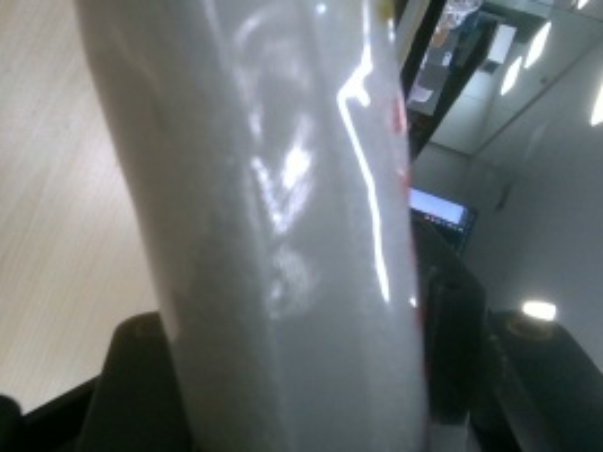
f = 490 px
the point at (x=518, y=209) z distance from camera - 3742 mm
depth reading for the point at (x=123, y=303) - 427 mm
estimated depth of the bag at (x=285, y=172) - 51 mm
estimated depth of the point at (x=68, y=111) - 252 mm
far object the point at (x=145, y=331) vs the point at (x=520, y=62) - The point at (x=520, y=62)
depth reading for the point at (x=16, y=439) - 58 mm
